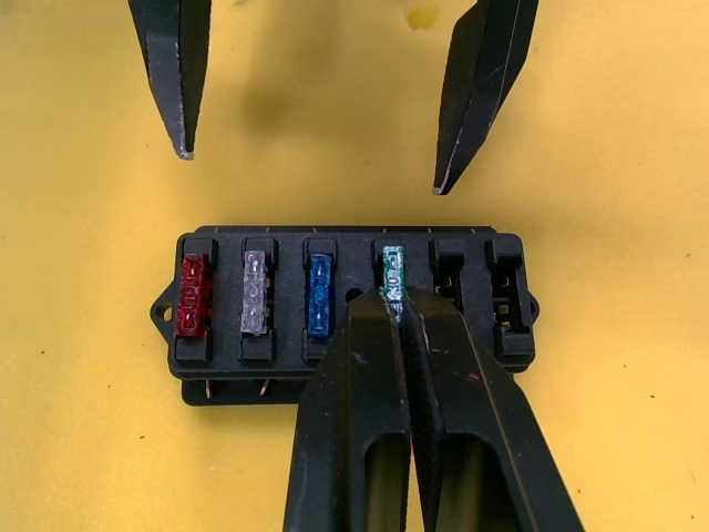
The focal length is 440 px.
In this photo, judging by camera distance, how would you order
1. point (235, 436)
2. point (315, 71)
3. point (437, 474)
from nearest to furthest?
1. point (437, 474)
2. point (235, 436)
3. point (315, 71)

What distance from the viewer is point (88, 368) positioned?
0.12m

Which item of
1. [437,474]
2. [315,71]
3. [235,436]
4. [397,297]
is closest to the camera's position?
[437,474]

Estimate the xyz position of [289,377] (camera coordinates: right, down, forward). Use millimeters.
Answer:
(-17, 28, 106)

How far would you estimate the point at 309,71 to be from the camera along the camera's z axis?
6.08 inches

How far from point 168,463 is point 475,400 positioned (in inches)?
3.87

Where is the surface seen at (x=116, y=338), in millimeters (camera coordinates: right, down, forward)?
(-72, 22, 127)

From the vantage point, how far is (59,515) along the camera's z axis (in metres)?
0.12

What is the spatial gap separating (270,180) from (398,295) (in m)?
0.07

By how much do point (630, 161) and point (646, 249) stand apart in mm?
33

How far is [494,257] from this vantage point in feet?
0.36

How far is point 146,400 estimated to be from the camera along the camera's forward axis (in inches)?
4.87

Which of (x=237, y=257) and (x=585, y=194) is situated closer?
(x=237, y=257)

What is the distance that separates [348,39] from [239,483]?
15.4 cm

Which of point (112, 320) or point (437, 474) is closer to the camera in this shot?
point (437, 474)

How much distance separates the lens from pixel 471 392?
6.3cm

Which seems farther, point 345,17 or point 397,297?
point 345,17

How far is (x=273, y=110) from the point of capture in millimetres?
149

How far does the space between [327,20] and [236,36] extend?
34 mm

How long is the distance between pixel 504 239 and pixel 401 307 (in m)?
0.04

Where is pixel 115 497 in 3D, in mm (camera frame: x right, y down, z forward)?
(-67, 64, 117)

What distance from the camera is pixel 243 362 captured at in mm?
103

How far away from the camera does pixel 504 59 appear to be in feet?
0.36
